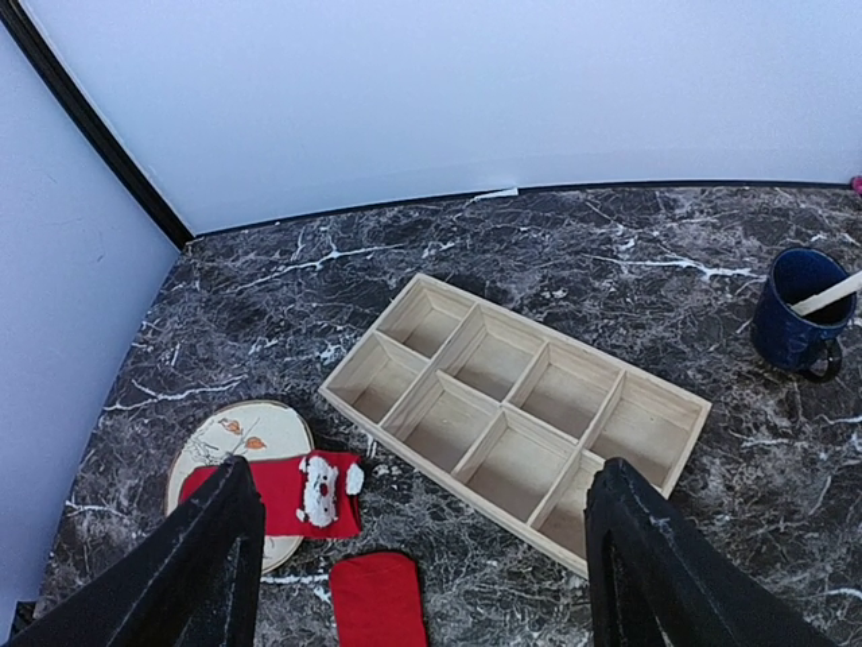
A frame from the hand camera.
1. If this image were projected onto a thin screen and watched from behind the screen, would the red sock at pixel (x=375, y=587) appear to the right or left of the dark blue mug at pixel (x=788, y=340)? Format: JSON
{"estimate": "right"}
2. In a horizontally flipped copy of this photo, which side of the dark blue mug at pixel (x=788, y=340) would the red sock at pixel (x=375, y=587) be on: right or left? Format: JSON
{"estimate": "right"}
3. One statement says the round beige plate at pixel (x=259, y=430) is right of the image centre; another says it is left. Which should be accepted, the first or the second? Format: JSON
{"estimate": "the second"}
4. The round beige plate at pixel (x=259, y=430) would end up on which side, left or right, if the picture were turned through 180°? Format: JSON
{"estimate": "right"}
